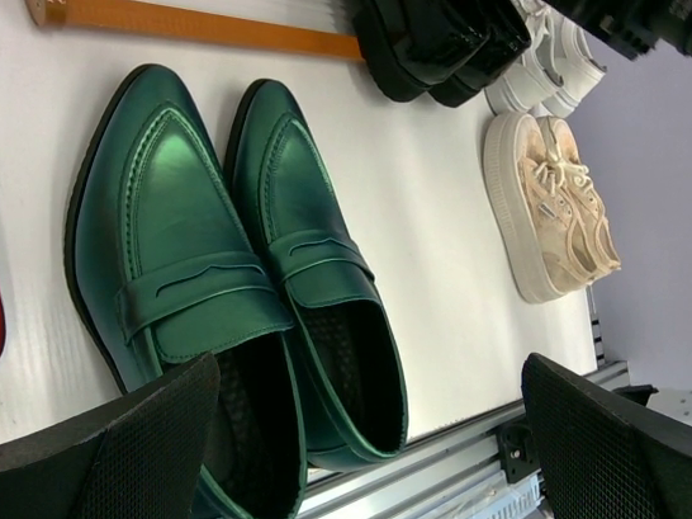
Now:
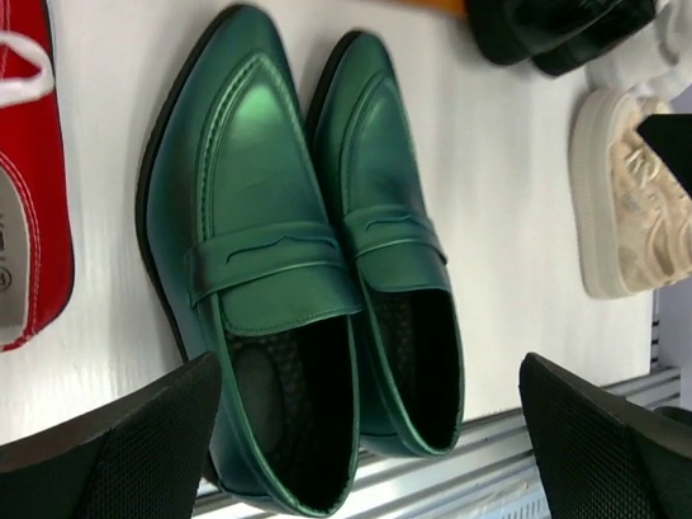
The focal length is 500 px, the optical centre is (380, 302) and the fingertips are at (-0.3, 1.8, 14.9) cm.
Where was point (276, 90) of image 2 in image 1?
[189, 137]
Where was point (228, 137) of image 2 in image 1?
[147, 183]
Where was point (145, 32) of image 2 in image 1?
[59, 99]
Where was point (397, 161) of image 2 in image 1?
[313, 191]
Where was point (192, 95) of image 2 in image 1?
[108, 150]
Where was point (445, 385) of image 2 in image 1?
[387, 391]
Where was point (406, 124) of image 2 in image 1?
[318, 158]
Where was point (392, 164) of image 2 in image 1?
[308, 194]
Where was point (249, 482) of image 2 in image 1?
[203, 509]
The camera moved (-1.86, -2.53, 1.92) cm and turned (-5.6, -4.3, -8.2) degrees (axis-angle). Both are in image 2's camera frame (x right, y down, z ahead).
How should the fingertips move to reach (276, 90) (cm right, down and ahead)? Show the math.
Match in image 1: (189, 137)
Lens distortion: small
Corrected for the turn = (189, 137) rotated by (5.6, 4.3, 8.2) degrees = (253, 62)
Disparity in y = 62 - 90 = -28 px
Pixels from centre = 62 - 302 = -240 px
Depth = (focal length * move down - pixels from centre * move ahead) / disparity = (500 * (-2.53) - (-240) * 1.92) / (-28) = (-1265 - (-460.8)) / (-28) = -804.2 / (-28) = 28.7 cm
Right of the camera = (x - centre x) * depth / focal length = (276 - 380) * 28.7 / 500 = -6.0 cm
Down from the camera = (y - centre y) * depth / focal length = (90 - 302) * 28.7 / 500 = -12.2 cm
From the fingertips = (right, down, depth) - fingertips = (-6.0, -12.2, 28.7) - (-0.3, 1.8, 14.9) = (-5.7, -14.0, 13.8) cm
Between the fingers? no
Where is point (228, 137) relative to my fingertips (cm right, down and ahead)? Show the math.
Match in image 1: (147, 183)
Lens distortion: small
Corrected for the turn = (147, 183) rotated by (5.6, 4.3, 8.2) degrees = (207, 105)
Disparity in y = 105 - 137 = -32 px
Pixels from centre = 105 - 302 = -197 px
Depth = (focal length * move down - pixels from centre * move ahead) / disparity = (500 * (-2.53) - (-197) * 1.92) / (-32) = (-1265 - (-378.24)) / (-32) = -886.76 / (-32) = 27.7 cm
Right of the camera = (x - centre x) * depth / focal length = (228 - 380) * 27.7 / 500 = -8.4 cm
Down from the camera = (y - centre y) * depth / focal length = (137 - 302) * 27.7 / 500 = -9.1 cm
From the fingertips = (right, down, depth) - fingertips = (-8.4, -9.1, 27.7) - (-0.3, 1.8, 14.9) = (-8.1, -10.9, 12.8) cm
Between the fingers? no
